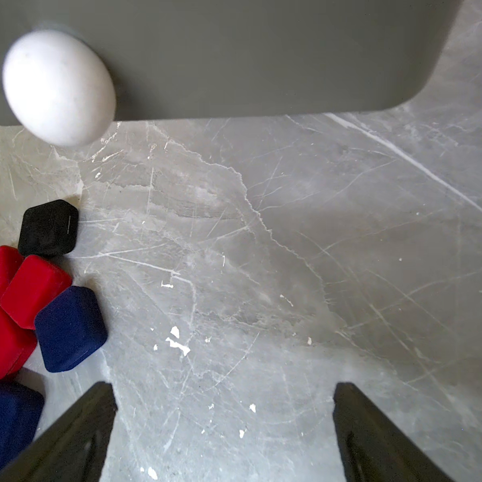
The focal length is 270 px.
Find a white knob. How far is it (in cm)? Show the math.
Position in the image: (58, 85)
Edge pixels: (24, 126), (93, 51)
Span in the image = sqrt((93 - 24)**2 + (126 - 51)**2) = 102 px
Physical span ~ 2.7 cm
Depth = focal length * physical span / span in the image = 270 * 2.7 / 102 = 7.1 cm
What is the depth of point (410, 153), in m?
0.212
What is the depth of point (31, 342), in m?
0.268
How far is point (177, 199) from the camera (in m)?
0.273
